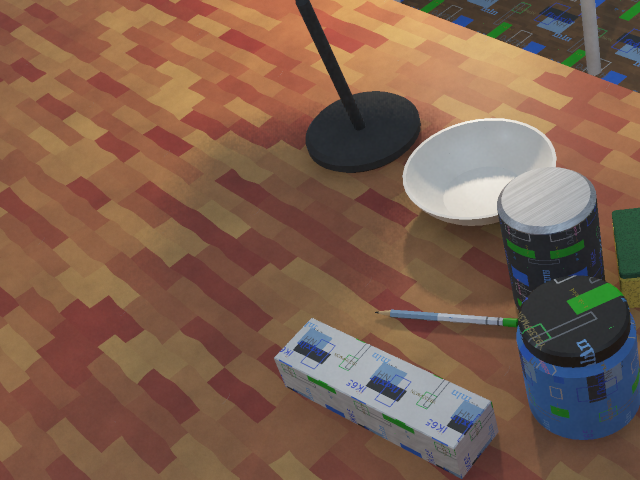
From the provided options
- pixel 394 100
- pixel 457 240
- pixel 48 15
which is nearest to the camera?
pixel 457 240

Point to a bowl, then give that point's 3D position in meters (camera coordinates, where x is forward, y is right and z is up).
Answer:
(473, 168), at (1.042, 0.144, 0.067)

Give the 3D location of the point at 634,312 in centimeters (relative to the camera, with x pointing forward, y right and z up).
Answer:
(87.6, 24.8, -5.7)

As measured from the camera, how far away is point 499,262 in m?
0.952

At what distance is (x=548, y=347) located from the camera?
2.455 ft

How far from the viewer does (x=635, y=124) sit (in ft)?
3.404

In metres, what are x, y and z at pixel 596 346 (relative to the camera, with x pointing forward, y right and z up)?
(0.739, 0.184, -0.071)

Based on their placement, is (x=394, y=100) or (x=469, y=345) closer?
(x=469, y=345)

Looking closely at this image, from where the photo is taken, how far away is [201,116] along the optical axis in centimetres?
122.3

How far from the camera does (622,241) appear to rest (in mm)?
878

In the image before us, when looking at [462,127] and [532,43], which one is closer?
[462,127]

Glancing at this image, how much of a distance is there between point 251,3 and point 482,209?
516 millimetres

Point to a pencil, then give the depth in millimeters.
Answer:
(451, 318), 911 millimeters

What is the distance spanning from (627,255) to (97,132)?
0.637 m

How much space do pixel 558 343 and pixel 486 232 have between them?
0.807 feet

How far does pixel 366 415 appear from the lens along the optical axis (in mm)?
839

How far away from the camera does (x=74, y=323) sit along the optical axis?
3.373ft

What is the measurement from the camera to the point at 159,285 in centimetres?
103.8

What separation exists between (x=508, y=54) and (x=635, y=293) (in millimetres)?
386
